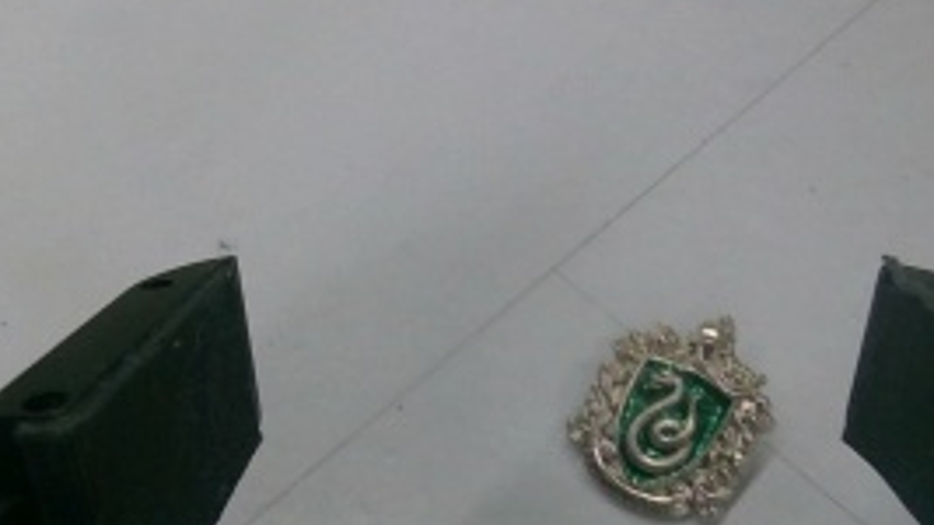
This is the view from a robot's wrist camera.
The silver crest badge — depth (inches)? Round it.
About 6 in.

